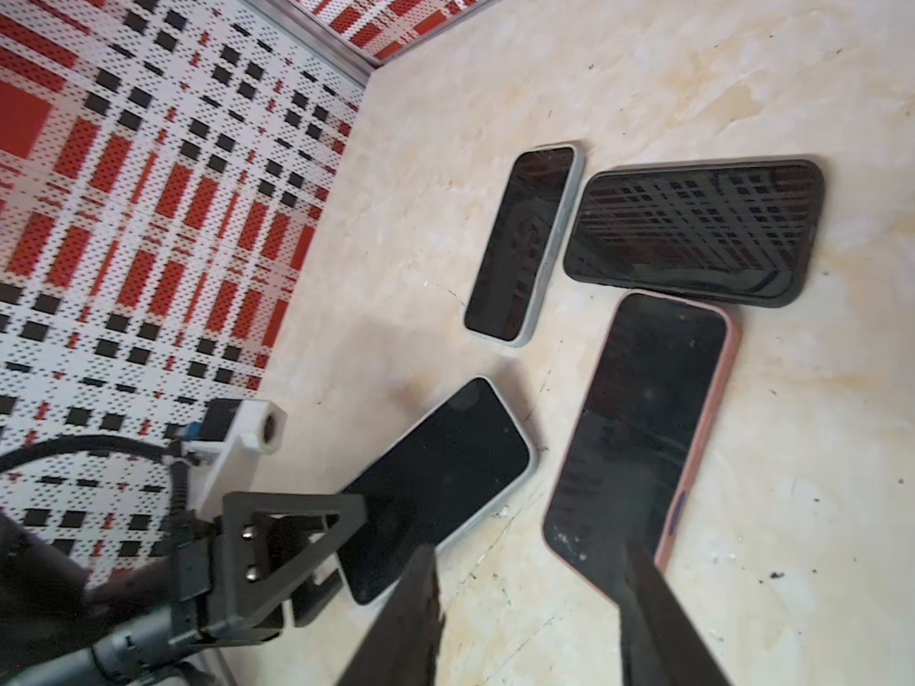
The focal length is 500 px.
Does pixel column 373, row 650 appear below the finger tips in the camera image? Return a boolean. True.
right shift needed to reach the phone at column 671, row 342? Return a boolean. True
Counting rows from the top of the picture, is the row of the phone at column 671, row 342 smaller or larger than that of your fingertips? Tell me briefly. The row number is smaller for the phone at column 671, row 342.
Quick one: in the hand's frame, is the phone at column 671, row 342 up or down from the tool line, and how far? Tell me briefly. It's 2.2 in down in the gripper's frame.
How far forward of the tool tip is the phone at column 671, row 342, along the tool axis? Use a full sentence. Along the tool axis, the phone at column 671, row 342 sits beyond the tool tip by 6.6 in.
